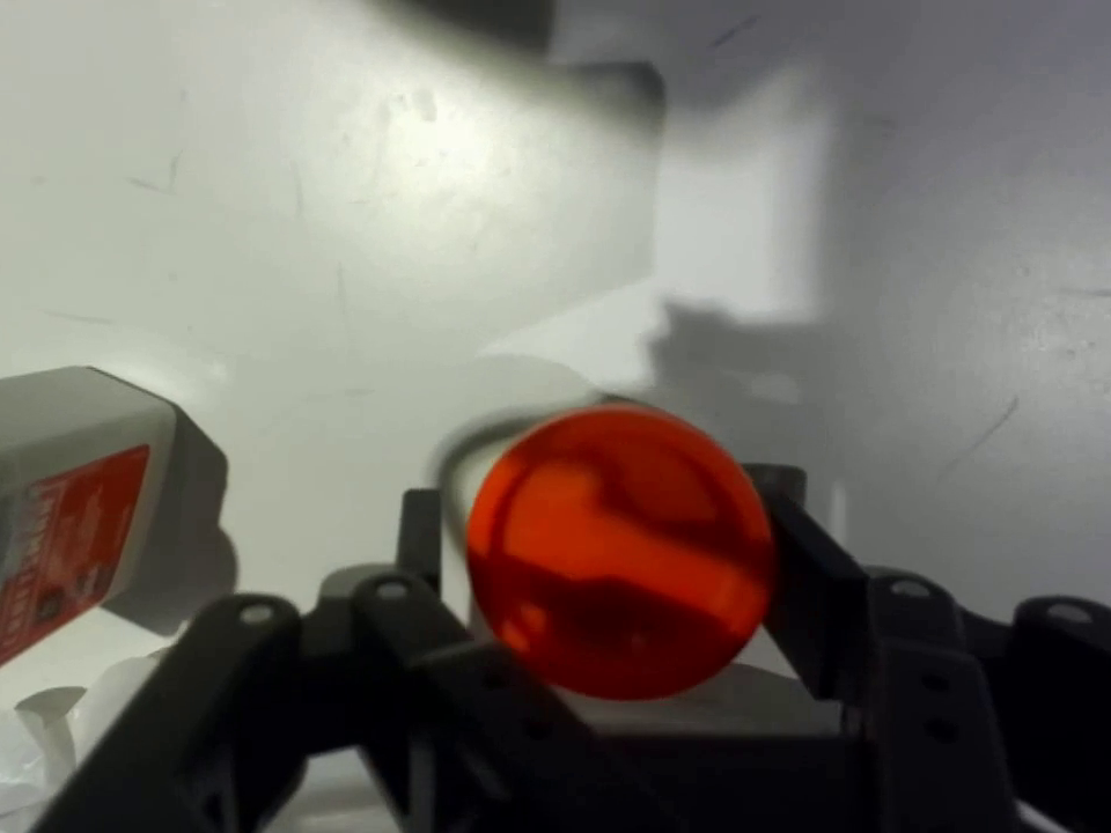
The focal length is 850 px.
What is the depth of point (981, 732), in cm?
8.7
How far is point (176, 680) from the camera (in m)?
0.101
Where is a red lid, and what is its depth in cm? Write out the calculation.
Location: (624, 557)
Endpoints: (471, 588), (765, 511)
Size in the image = √((765 - 471)² + (588 - 511)²) = 304 px
Real size ≈ 5.1 cm
Distance from the camera = focal length × real size / size in the image = 850 × 5.1 / 304 = 14.3 cm
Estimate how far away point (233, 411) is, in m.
0.213
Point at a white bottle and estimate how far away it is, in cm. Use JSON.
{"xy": [8, 508], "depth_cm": 15.8}
